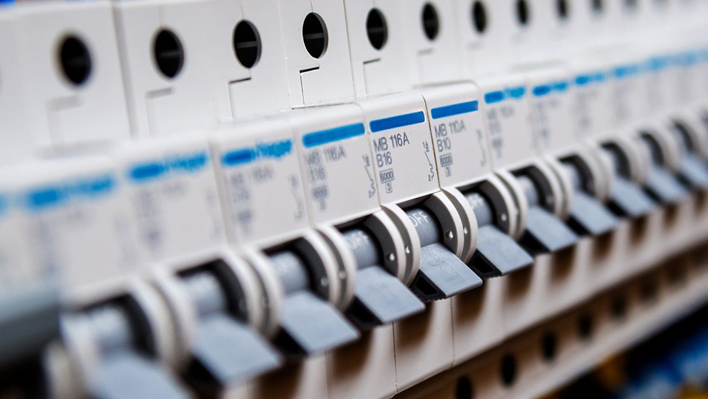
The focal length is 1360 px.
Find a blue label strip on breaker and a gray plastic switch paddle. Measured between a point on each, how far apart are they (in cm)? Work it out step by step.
Blue label strip on breaker: pixel (68, 192), depth ≈ 19.9 cm
Gray plastic switch paddle: pixel (223, 338), depth ≈ 21.1 cm
Gap across the image ≈ 3.0 cm
Depth gap = 21.1 − 19.9 = 1.2 cm
Distance = √(gap across the image² + depth gap²) = √(3.0² + 1.2²) = 3.2 cm
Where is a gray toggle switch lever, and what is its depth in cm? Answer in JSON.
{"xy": [129, 375], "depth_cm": 19.8}
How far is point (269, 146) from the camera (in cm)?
23.0
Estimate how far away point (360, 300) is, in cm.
23.8
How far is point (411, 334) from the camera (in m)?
0.261
